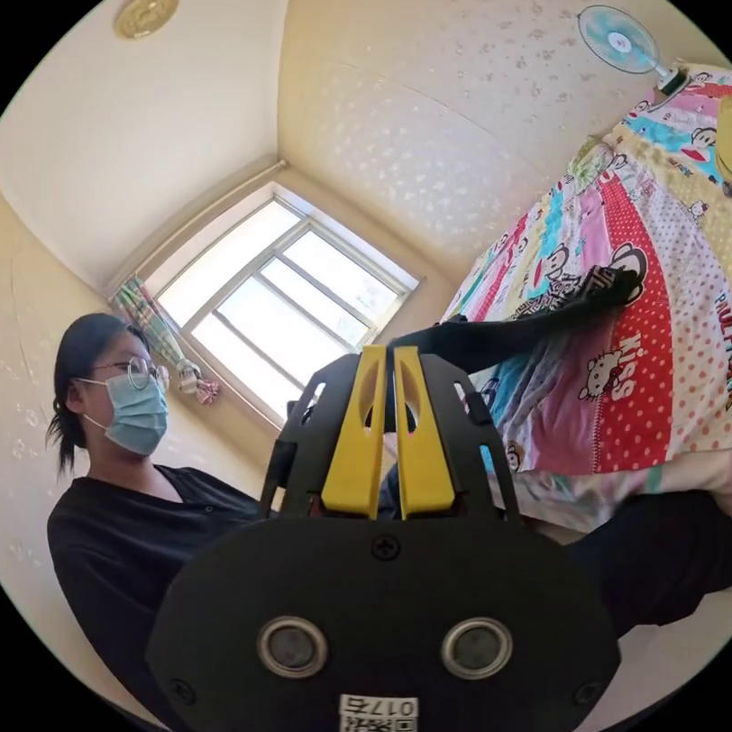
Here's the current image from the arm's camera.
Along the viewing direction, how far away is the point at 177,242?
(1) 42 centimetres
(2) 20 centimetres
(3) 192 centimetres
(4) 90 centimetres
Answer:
(3)
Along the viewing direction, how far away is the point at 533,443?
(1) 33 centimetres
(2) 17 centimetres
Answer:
(1)
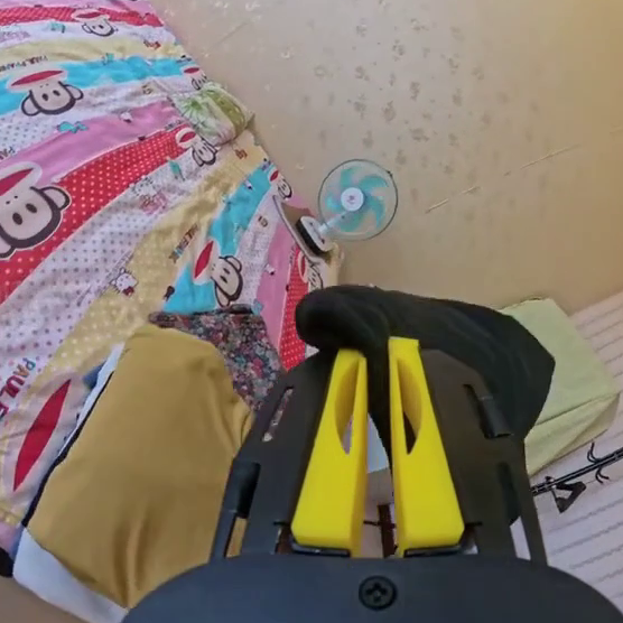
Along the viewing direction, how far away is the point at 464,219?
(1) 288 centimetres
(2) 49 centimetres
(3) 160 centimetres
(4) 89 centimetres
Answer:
(3)
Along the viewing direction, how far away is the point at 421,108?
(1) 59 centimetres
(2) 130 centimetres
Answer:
(2)
